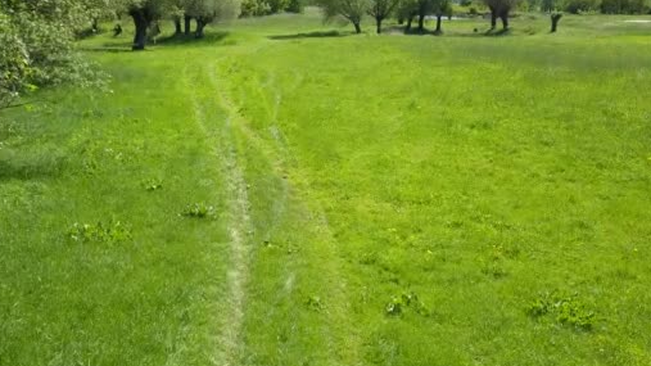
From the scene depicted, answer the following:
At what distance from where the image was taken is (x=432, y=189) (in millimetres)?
20890

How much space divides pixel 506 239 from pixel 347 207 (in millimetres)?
5133

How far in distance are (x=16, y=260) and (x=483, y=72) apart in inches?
1343

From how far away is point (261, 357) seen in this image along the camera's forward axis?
11.4 metres

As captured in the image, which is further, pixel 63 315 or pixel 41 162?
pixel 41 162

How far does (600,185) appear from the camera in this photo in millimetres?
21360

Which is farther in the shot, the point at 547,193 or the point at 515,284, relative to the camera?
the point at 547,193

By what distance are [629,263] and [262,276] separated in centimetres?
978

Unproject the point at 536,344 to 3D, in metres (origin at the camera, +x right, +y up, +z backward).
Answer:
(4.38, -3.37, -12.14)

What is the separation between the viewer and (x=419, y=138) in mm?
27220

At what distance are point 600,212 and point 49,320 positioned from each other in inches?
646

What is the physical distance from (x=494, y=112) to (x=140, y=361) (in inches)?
979

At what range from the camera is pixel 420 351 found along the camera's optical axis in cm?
1174

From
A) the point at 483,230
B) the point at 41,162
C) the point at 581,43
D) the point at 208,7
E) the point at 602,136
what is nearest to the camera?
the point at 483,230

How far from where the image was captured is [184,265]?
1438 cm

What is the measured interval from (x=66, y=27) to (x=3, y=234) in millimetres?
10679

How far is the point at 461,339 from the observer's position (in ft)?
40.1

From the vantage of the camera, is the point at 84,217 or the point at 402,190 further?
the point at 402,190

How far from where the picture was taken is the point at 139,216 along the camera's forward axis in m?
16.9

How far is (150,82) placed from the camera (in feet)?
123

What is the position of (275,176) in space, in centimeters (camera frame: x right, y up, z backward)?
(-188, 24, -2163)

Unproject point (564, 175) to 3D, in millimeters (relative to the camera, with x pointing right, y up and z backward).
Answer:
(9099, 289, -22373)

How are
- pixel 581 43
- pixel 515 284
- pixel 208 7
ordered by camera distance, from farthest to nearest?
pixel 208 7 > pixel 581 43 > pixel 515 284
